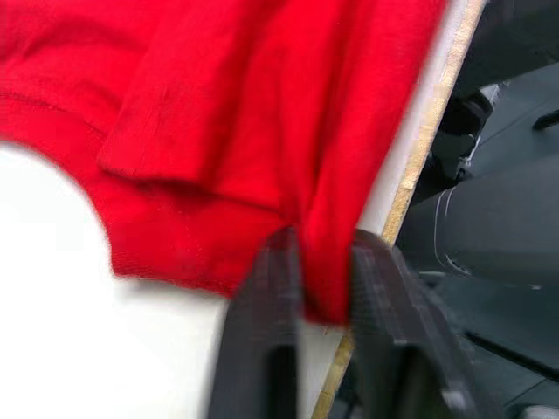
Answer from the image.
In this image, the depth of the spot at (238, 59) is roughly 10.6 cm.
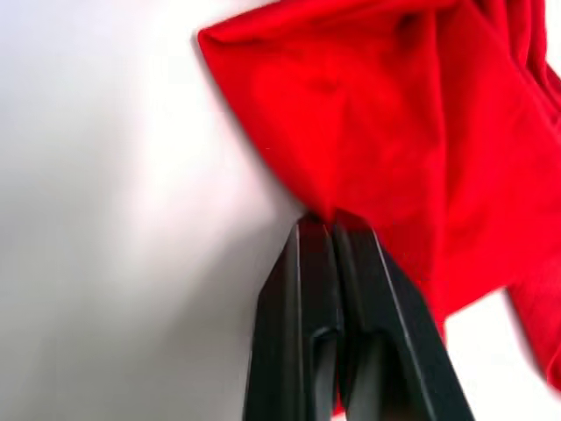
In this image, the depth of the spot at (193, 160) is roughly 9.0 cm.
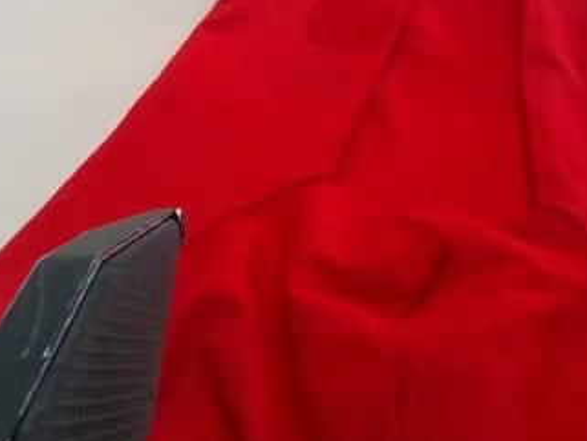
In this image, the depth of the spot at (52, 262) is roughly 7.8 cm.
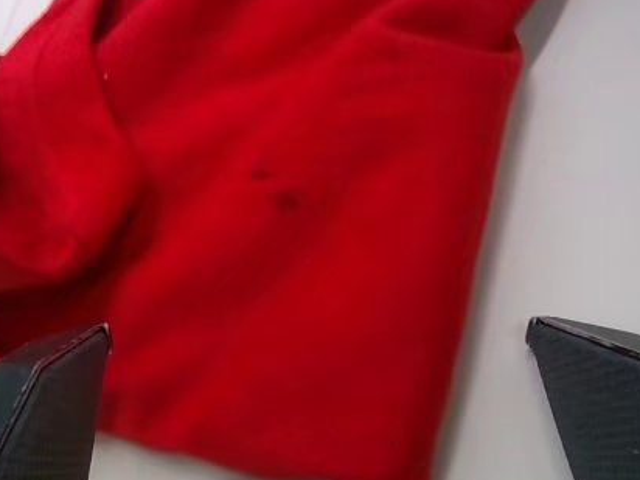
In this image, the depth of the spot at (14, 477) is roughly 5.9 cm.
